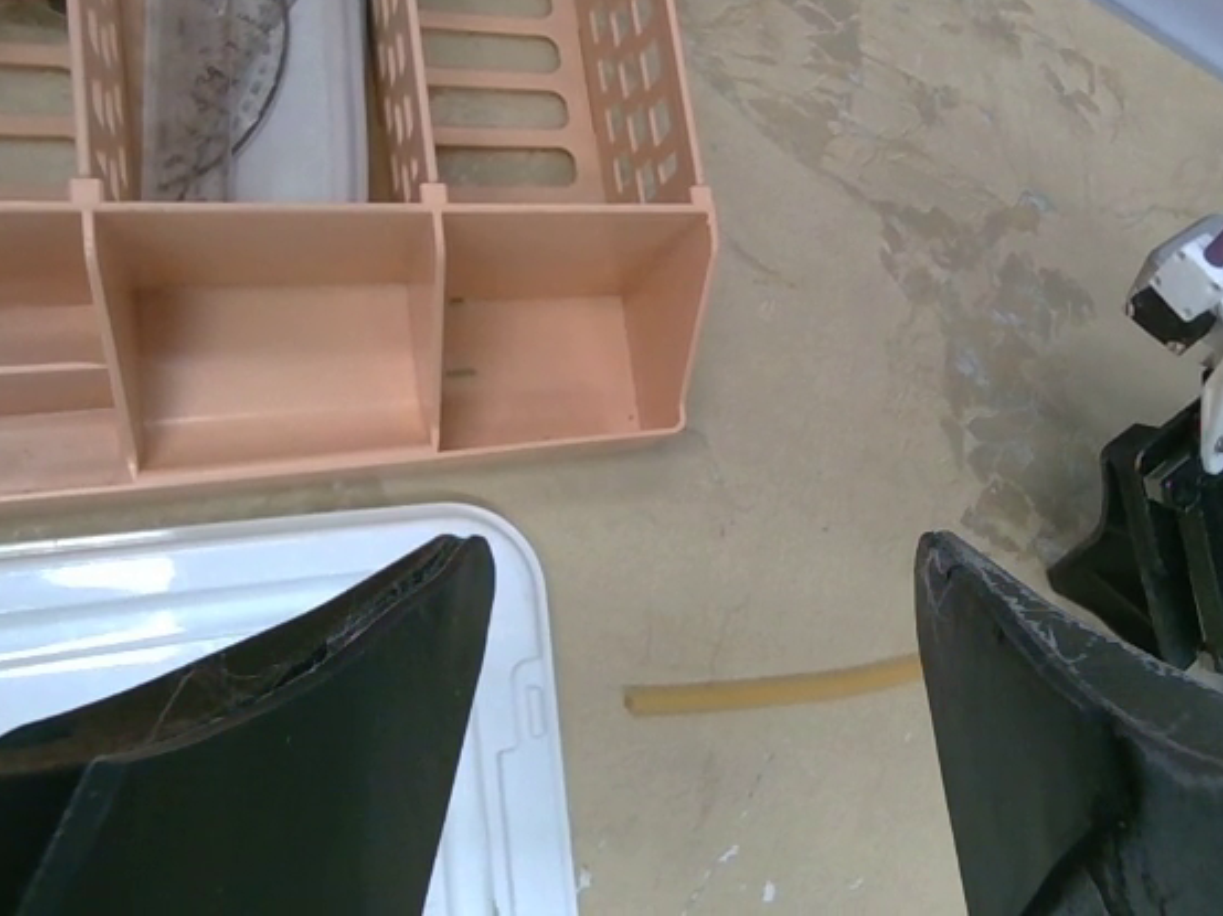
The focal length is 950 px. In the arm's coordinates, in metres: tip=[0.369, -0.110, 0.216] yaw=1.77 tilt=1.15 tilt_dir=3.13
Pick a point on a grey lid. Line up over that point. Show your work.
Grey lid: pixel (131, 597)
Going straight down, the gripper lands at: (473, 613)
Error right in the image ≈ -0.100 m
Error up in the image ≈ 0.002 m
Image right, in the arm's axes = (cos(yaw), sin(yaw)) = (cos(1.77), sin(1.77)) = (-0.198, 0.980)
Image up, in the arm's axes = (-sin(yaw), cos(yaw)) = (-0.980, -0.198)
Move = error right × image right + error up × image up = -0.100 × (-0.198, 0.980) + 0.002 × (-0.980, -0.198) = (0.018, -0.098) m
Goal = tip + move = (0.369, -0.110) + (0.018, -0.098) = (0.387, -0.208) m
Length of the move = √(0.018² + (-0.098)²) = 0.100 m
Lined up before moving (within 0.02 m)? 0.100 ≥ 0.02, so no
